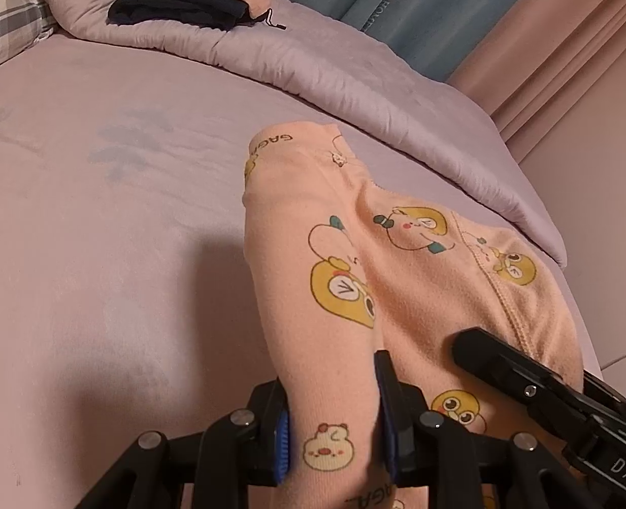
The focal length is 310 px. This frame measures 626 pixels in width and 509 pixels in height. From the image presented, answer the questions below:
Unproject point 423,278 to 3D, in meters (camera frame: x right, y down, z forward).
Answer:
(0.047, 0.010, 0.128)

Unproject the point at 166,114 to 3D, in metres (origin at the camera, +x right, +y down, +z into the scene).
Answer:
(-0.179, -0.170, 0.321)

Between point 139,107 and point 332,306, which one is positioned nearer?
point 332,306

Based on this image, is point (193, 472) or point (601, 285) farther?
point (601, 285)

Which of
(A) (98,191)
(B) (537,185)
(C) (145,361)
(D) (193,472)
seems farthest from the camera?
(B) (537,185)

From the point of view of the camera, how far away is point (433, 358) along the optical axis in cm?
11.9

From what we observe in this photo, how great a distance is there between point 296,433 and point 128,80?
46.5 centimetres

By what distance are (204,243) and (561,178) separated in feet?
5.296

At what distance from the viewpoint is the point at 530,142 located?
1.286m

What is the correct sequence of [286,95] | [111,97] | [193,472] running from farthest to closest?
[286,95] > [111,97] > [193,472]

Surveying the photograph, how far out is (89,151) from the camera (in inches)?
9.40

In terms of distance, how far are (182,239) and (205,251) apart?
0.075 feet

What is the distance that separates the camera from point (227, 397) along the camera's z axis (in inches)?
7.26

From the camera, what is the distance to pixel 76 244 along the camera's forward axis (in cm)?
18.9

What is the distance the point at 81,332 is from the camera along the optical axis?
0.159 metres

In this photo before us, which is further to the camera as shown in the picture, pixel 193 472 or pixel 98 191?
pixel 98 191

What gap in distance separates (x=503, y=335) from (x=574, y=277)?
4.534 feet

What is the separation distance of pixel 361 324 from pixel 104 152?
29.9cm

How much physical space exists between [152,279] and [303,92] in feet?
1.351

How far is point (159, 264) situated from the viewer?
8.53 inches

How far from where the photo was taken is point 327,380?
0.078 m

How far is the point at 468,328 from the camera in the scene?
0.375 ft

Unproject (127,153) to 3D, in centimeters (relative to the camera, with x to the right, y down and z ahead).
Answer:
(-18.5, -10.3, 26.1)
